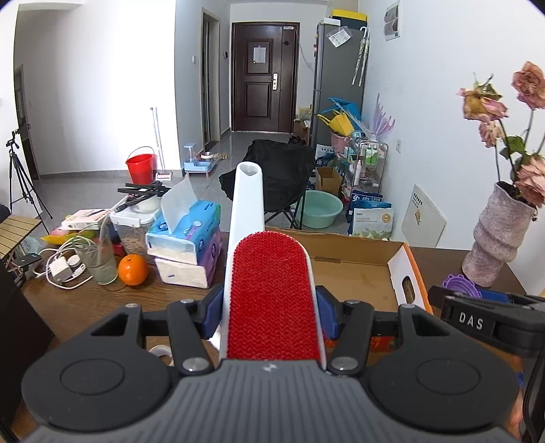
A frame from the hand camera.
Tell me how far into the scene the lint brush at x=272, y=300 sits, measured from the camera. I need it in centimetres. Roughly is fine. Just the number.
13

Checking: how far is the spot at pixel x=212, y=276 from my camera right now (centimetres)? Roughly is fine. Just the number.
49

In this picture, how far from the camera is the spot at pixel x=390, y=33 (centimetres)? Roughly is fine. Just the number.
150

